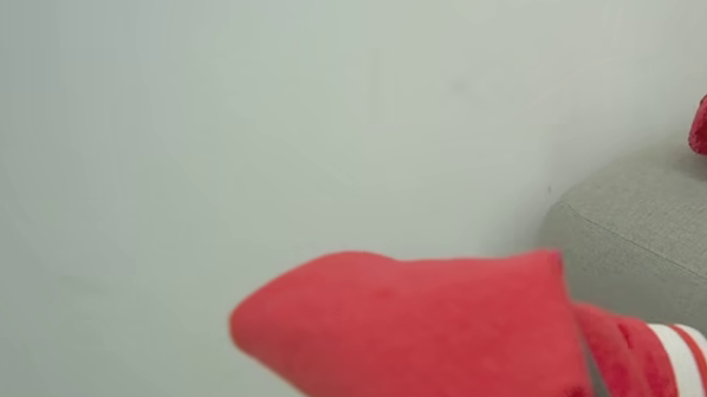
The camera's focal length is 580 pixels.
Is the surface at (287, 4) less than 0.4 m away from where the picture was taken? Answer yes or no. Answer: no
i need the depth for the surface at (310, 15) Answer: It's 0.59 m away.
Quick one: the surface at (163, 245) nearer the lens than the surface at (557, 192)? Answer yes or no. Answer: yes
